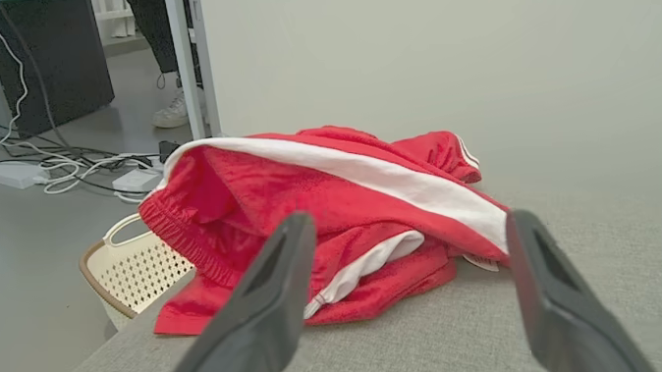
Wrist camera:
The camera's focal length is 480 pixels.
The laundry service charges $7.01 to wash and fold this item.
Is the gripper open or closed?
The gripper is open.
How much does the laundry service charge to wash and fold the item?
$7.01
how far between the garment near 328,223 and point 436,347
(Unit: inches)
Around 4.0 inches.
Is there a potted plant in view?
No, there is no potted plant in view.
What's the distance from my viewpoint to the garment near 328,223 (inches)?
Around 12.1 inches.
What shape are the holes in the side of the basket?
The holes look like small round dots.
